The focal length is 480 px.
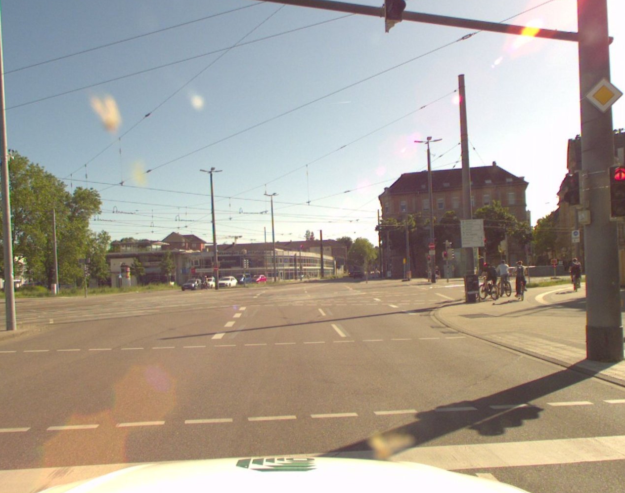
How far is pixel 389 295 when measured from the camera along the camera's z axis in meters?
28.4

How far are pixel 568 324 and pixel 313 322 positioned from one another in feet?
23.2

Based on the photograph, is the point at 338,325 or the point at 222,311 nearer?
the point at 338,325

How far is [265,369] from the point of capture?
7.78 meters

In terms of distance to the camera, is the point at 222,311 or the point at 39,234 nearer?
the point at 222,311

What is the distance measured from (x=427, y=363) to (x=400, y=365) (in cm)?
52

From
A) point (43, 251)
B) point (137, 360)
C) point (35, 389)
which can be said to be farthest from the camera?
point (43, 251)

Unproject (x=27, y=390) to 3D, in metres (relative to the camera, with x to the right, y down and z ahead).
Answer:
(-4.06, 2.01, 6.36)

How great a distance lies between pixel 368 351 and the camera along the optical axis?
31.7ft

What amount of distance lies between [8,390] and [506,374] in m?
7.33

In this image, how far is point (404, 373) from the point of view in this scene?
749 cm

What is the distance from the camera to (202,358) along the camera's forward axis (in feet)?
29.4

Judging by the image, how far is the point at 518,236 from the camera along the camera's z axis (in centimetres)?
7796

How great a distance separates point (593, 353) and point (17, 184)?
7070 cm

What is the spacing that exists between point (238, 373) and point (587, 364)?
559 centimetres

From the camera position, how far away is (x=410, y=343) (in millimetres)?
10743

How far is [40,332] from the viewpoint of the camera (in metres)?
13.5

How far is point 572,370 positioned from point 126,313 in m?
17.2

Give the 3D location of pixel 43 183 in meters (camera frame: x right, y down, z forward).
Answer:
(-39.03, -9.07, 66.49)

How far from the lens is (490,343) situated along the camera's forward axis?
423 inches

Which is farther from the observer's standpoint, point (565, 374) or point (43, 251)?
point (43, 251)

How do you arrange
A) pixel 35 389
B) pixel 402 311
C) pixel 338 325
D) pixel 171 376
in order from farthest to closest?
pixel 402 311
pixel 338 325
pixel 171 376
pixel 35 389

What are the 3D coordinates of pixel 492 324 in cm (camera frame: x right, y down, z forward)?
(499, 220, 1392)
